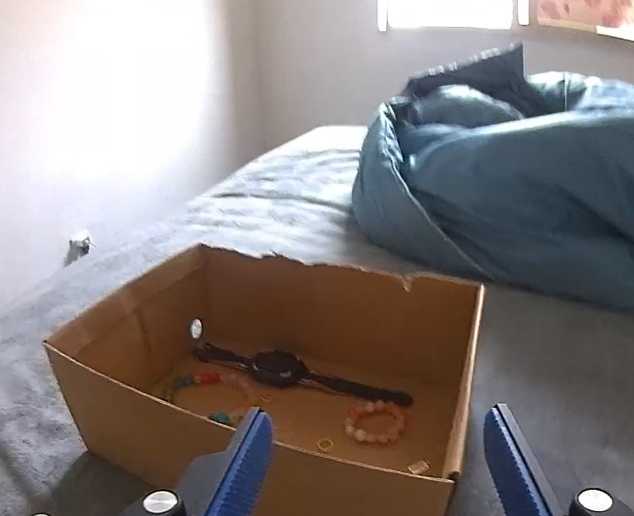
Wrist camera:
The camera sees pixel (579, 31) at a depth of 58.6 inches.
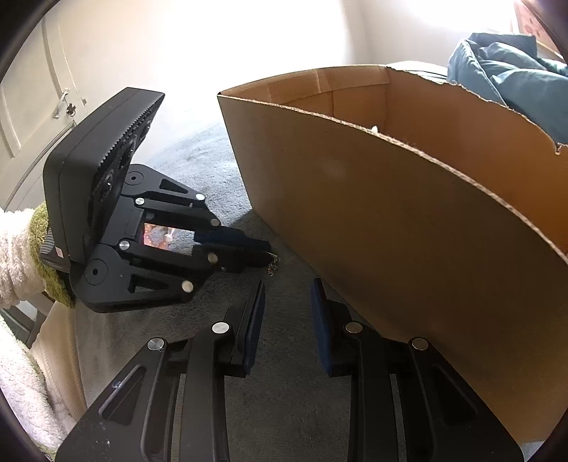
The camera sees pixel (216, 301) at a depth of 5.7 inches.
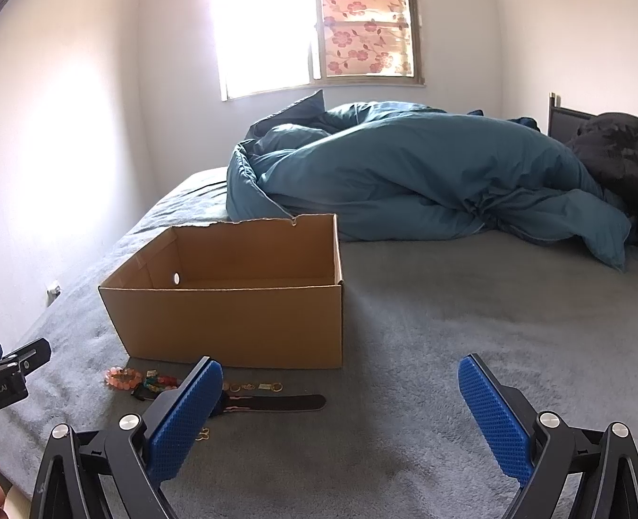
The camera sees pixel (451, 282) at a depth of 18.0 inches.
